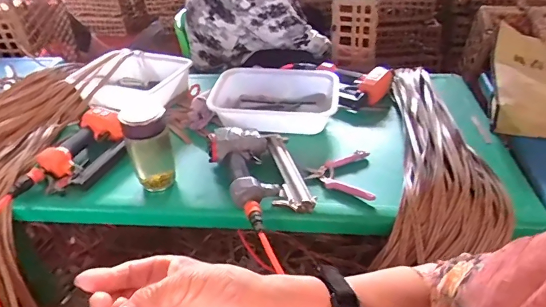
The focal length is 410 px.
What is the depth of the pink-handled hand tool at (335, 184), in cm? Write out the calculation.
Opposite edges: (305, 169), (375, 198)
True span across the view ≈ 15.2 cm
Span in pixels = sqrt((375 - 305)^2 + (198 - 169)^2) = 76 px
Distance = focal length * true span / span in pixels = 410 * 15.2 / 76 = 82.0 cm
